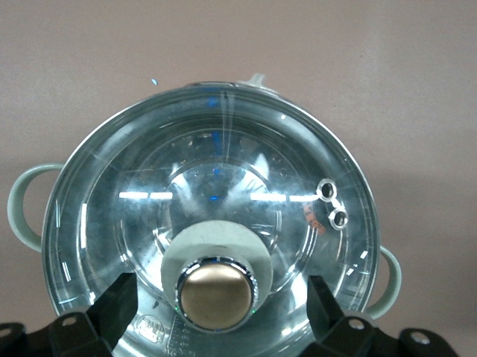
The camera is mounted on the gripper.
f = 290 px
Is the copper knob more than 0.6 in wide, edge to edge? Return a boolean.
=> True
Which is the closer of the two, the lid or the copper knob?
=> copper knob
